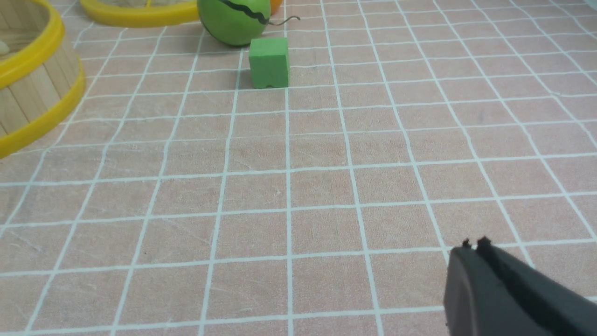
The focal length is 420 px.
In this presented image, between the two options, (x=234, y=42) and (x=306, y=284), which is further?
(x=234, y=42)

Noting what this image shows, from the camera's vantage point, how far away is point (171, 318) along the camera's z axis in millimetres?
239

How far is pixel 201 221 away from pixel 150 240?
3.5 cm

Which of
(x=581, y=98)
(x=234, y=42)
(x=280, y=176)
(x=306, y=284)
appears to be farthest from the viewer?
(x=234, y=42)

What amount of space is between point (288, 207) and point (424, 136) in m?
0.135

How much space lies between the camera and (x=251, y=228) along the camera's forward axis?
28.4 cm

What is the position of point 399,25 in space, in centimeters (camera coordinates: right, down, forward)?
(10.9, -17.8, 50.4)

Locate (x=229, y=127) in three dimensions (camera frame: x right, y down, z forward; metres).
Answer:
(-0.067, -0.042, 0.367)

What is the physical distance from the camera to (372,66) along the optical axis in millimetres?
436

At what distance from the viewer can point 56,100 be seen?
0.376 m

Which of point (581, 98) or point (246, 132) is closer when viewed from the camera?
point (246, 132)

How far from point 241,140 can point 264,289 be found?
14.4cm

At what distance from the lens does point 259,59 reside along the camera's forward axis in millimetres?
391

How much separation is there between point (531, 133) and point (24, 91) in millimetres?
414

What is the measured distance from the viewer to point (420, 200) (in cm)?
29.8

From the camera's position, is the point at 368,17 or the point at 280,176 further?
the point at 368,17

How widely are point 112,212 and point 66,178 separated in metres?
0.060

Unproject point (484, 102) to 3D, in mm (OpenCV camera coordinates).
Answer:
(160, -66, 383)

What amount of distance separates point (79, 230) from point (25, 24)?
0.939ft

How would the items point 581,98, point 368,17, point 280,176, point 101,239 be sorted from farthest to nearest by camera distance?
point 368,17 → point 581,98 → point 280,176 → point 101,239

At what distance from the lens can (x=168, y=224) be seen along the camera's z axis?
29.0 centimetres

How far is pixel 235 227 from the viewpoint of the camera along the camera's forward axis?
286 millimetres

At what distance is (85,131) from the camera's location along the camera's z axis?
36.9 cm
